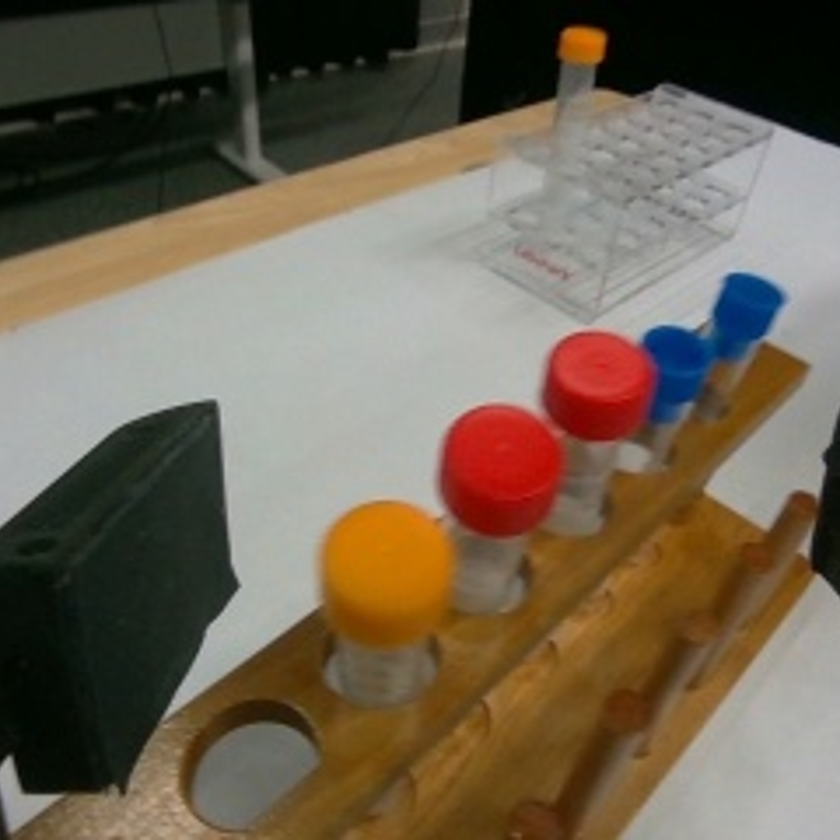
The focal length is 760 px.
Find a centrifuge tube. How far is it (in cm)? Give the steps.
Position in the image: (498, 446)
Edge pixels: (449, 509), (547, 509)
Size in pixels = 547 - 449 = 98 px
Physical size: about 1.7 cm
Distance = focal length * physical size / size in pixels = 760 * 1.7 / 98 = 13.2 cm
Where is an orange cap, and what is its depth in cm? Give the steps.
Position in the image: (386, 547)
Edge pixels: (388, 502), (388, 645)
Size in pixels = 645 - 502 = 143 px
Physical size: about 2.2 cm
Distance = focal length * physical size / size in pixels = 760 * 2.2 / 143 = 11.7 cm
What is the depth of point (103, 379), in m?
0.33
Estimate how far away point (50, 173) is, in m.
1.80
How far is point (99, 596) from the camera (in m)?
0.07
